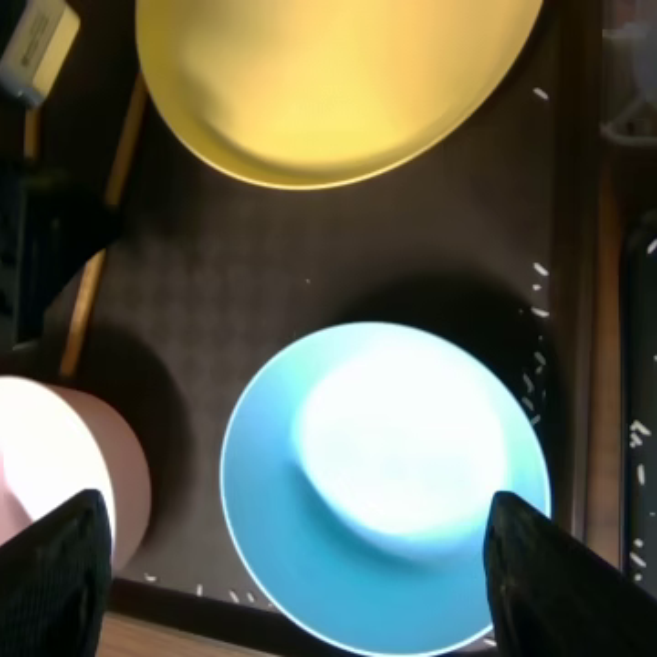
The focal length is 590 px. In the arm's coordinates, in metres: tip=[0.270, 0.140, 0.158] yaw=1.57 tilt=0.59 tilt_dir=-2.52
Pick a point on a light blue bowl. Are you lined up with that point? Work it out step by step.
Light blue bowl: at (371, 575)
Spot straight below the gripper: (433, 426)
Gap right in the picture ≈ -0.025 m
Gap up in the picture ≈ -0.063 m
Picture right, in the arm's axes = (cos(yaw), sin(yaw)) = (cos(1.57), sin(1.57)) = (0.001, 1.000)
Picture up, in the arm's axes = (-sin(yaw), cos(yaw)) = (-1.000, 0.001)
Move = gap right × picture right + gap up × picture up = -0.025 × (0.001, 1.000) + (-0.063) × (-1.000, 0.001) = (0.063, -0.025) m
Target = tip + move = (0.270, 0.140) + (0.063, -0.025) = (0.333, 0.115) m
Length of the move = √(0.063² + (-0.025)²) = 0.068 m
Lined up (within 0.02 m)? 0.068 ≥ 0.02, so no
